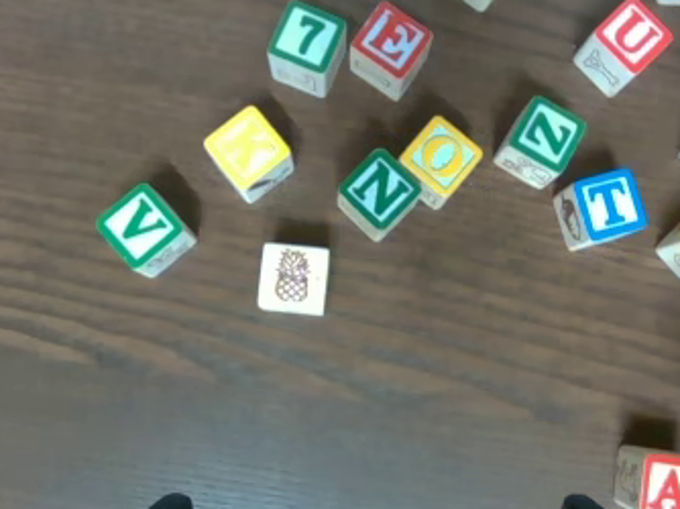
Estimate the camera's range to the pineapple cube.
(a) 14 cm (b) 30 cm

b

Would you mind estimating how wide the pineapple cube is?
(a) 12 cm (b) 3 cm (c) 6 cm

b

